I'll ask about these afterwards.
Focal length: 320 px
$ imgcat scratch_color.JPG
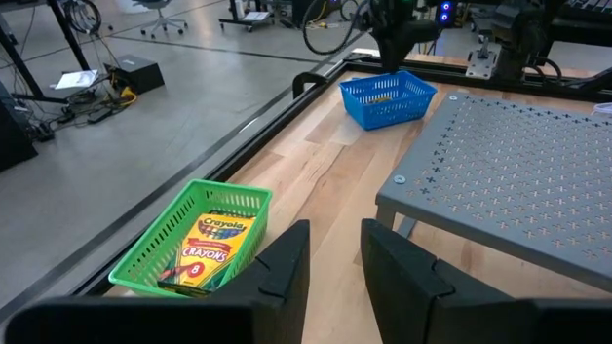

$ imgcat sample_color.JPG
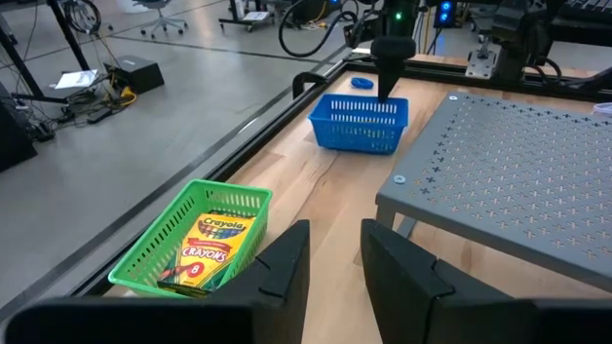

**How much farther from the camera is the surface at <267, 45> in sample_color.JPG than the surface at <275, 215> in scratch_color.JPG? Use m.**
3.38 m

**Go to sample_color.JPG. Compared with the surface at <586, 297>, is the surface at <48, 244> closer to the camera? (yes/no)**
no

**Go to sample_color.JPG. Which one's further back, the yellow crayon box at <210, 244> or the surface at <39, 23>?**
the surface at <39, 23>

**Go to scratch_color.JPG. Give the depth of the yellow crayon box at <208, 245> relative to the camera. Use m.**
~0.35 m

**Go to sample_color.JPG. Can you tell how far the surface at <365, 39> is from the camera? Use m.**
~0.51 m

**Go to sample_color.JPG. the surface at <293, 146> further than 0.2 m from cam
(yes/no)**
yes

